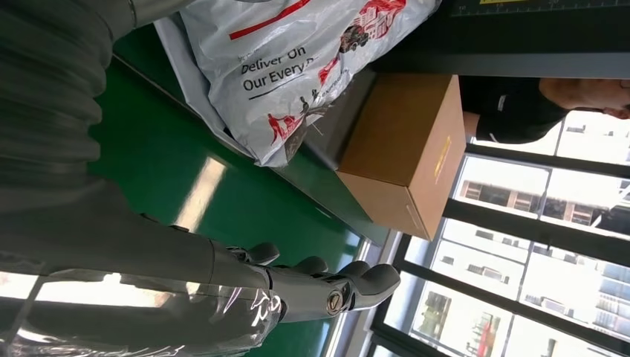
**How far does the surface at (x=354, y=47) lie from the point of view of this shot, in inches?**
11.0 inches

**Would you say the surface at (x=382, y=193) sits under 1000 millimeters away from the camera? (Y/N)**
Y

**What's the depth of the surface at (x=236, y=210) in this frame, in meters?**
0.374 meters

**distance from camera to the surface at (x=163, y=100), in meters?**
0.273 meters

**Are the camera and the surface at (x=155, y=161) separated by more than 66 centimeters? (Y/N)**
N

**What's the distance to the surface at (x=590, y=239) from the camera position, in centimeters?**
215.1 centimeters

